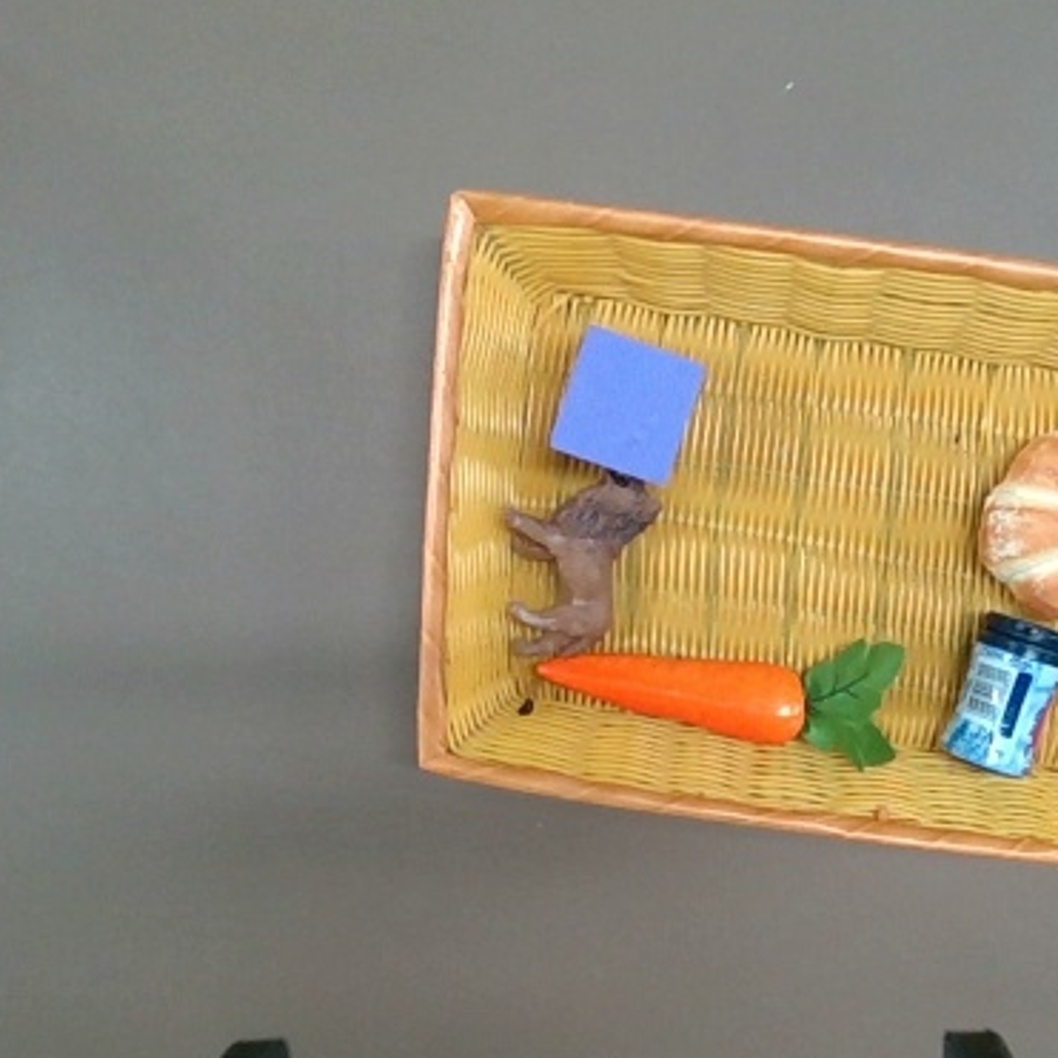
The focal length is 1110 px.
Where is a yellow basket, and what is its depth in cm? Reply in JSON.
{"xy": [452, 506], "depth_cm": 53.9}
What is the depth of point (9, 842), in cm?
61.6
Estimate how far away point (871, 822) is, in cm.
55.8
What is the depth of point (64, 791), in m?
0.61
